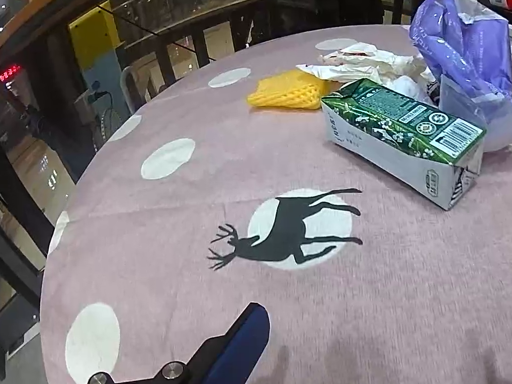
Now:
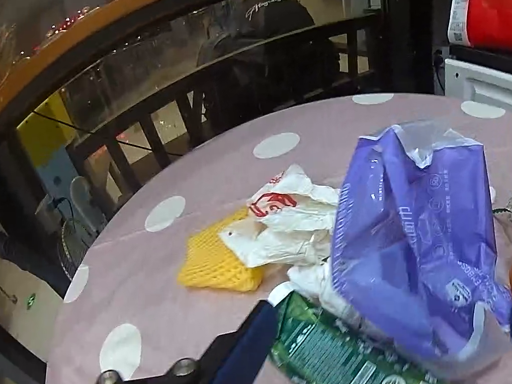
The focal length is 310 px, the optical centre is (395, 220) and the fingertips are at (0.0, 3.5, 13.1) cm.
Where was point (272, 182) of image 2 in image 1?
[338, 51]
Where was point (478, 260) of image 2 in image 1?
[500, 86]
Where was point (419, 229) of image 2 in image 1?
[462, 59]
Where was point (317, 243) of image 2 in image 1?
[380, 71]
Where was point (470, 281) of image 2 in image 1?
[494, 93]
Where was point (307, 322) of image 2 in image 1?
[375, 88]
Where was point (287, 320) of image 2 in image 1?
[359, 88]
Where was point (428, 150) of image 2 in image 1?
[471, 16]
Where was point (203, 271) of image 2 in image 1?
[272, 94]
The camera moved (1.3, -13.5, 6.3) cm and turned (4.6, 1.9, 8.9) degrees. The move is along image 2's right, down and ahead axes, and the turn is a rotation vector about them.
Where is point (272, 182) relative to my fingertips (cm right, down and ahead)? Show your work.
Match in image 1: (338, 51)
Lens distortion: too large to triangulate
Estimated depth ≈ 30.1 cm
Right of the camera ≈ -12.7 cm
Down from the camera ≈ -3.9 cm
From the fingertips = (right, down, depth) - fingertips = (-12.7, -3.9, 30.1) - (0.0, 3.5, 13.1) = (-12.7, -7.4, 17.0) cm
Between the fingers? no
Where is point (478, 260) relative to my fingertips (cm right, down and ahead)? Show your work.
Match in image 1: (500, 86)
Lens distortion: too large to triangulate
Estimated depth ≈ 19.0 cm
Right of the camera = (x - centre x) × depth / focal length = (478 - 395) × 19.0 / 310 = 5.1 cm
Down from the camera = (y - centre y) × depth / focal length = (260 - 220) × 19.0 / 310 = 2.5 cm
From the fingertips = (right, down, depth) - fingertips = (5.1, 2.5, 19.0) - (0.0, 3.5, 13.1) = (5.1, -1.0, 5.9) cm
Between the fingers? no
